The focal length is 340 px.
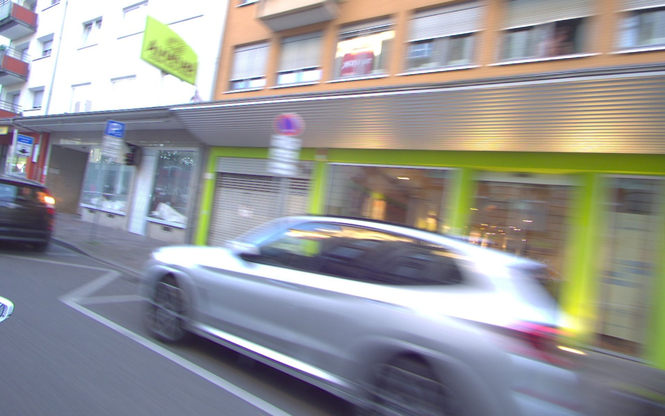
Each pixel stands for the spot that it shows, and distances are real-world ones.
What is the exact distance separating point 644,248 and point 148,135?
14.7m

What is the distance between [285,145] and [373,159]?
2456mm

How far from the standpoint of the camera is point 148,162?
12.9 metres

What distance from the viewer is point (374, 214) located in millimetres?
10862

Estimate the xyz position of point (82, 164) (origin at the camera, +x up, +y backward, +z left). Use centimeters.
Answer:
(275, -1850, 1358)

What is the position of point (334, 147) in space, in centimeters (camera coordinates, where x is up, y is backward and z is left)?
(167, -849, -1)

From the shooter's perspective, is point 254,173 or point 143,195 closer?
point 254,173

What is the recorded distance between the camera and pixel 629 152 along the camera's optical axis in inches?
221

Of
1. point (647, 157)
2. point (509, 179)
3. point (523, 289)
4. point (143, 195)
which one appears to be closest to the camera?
point (523, 289)

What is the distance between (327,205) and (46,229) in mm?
6324

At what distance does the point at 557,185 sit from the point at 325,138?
4924 mm

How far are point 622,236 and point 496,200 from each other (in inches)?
211

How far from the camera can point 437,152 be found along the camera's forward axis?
736cm

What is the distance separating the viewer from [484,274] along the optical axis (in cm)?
250

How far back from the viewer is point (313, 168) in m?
8.99

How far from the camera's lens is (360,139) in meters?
7.78

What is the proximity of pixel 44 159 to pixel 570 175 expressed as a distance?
2184 cm

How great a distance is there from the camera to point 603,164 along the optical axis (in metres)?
5.90

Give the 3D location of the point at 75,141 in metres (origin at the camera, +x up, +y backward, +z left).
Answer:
(3.40, -16.01, 12.12)

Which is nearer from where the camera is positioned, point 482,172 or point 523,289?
point 523,289

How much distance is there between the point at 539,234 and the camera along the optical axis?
38.0 ft

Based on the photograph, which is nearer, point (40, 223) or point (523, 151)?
point (523, 151)

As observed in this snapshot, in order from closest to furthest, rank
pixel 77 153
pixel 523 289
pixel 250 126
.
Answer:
pixel 523 289
pixel 250 126
pixel 77 153
